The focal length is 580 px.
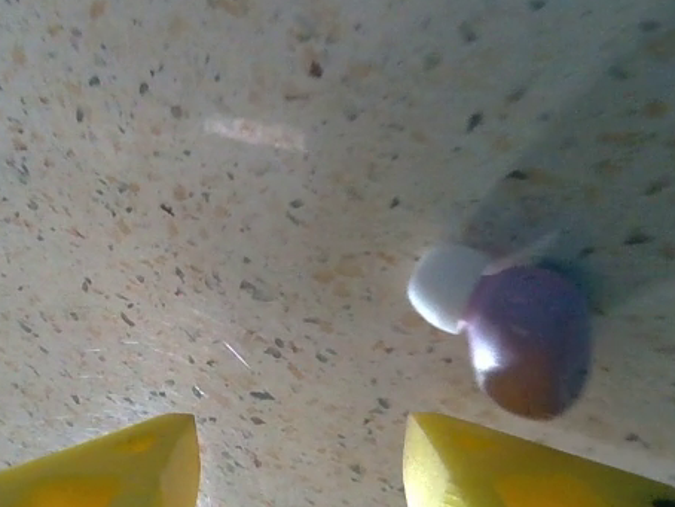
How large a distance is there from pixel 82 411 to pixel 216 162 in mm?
101

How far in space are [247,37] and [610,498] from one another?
0.072 m

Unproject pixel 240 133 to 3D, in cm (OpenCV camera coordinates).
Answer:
(-1.5, -1.9, 8.8)

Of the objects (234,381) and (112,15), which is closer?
(112,15)

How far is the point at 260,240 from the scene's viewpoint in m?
0.099

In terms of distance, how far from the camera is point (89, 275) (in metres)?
0.122

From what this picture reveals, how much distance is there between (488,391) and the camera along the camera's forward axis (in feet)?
0.266

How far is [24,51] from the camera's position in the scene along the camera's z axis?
94 millimetres

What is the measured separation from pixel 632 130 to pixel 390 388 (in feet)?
0.197

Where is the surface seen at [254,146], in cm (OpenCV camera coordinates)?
(-1.3, -1.6, 8.8)

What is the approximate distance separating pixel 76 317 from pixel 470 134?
0.334 ft

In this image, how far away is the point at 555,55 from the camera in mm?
67

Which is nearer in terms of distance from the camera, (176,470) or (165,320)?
(176,470)

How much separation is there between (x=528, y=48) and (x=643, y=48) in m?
0.012

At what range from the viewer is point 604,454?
0.098 metres

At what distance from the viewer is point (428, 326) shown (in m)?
0.096

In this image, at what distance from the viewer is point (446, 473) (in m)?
0.073

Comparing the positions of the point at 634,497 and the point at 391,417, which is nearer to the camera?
the point at 634,497

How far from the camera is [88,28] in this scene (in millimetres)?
87

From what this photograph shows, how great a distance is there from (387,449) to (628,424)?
0.145ft

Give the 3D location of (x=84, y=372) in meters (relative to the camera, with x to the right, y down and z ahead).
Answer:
(-0.065, 0.031, 0.146)

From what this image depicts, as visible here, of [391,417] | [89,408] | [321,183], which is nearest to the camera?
[321,183]

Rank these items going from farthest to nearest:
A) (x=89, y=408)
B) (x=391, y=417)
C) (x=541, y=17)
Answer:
(x=89, y=408)
(x=391, y=417)
(x=541, y=17)
